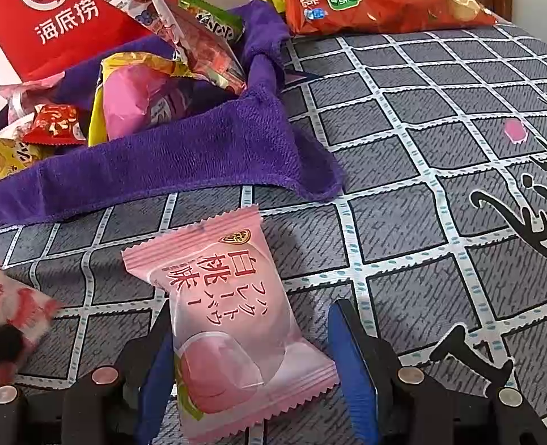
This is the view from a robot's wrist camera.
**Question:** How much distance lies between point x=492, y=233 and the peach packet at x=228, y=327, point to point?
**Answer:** The estimated distance from the peach packet at x=228, y=327 to point x=492, y=233 is 0.111 meters.

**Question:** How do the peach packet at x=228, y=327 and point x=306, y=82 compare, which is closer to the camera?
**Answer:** The nearer to the camera, of the peach packet at x=228, y=327 and point x=306, y=82, is the peach packet at x=228, y=327.

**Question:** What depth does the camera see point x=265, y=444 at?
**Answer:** Measured from the camera, point x=265, y=444 is 0.097 meters away.

